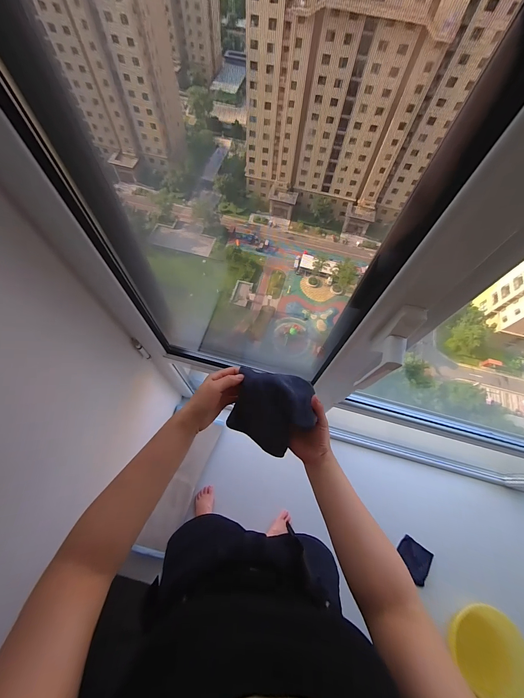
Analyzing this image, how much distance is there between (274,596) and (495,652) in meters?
1.20

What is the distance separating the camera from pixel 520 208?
0.24m

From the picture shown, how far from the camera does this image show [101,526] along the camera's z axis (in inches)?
13.73

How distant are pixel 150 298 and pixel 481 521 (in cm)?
207.9

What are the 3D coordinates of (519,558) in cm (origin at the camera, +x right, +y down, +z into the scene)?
(137.5, 112.1, 149.9)

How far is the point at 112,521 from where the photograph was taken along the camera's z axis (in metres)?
0.35

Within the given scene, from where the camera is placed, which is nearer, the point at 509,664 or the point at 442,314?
the point at 442,314

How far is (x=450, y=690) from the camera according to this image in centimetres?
26.2

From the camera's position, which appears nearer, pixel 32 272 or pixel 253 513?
pixel 32 272

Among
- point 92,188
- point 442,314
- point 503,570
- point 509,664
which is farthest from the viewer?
point 503,570

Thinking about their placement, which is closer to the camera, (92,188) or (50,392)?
(92,188)

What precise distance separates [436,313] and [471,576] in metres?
2.06

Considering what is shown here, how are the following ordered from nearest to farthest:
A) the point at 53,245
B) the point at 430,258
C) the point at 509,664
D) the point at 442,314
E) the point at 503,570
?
1. the point at 430,258
2. the point at 442,314
3. the point at 53,245
4. the point at 509,664
5. the point at 503,570

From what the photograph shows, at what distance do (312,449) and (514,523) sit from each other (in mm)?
1788

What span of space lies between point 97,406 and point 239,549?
0.64m

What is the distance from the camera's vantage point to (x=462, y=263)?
0.30 metres

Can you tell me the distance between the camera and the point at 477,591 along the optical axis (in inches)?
61.60

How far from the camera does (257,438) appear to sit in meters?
0.50

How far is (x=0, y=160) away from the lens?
0.36 meters

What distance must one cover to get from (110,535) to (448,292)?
20.31 inches

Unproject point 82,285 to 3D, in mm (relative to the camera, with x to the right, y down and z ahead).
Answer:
(-375, -132, 585)

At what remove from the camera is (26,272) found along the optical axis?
0.46 metres

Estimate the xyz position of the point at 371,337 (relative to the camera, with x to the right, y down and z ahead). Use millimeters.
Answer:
(186, -19, 477)
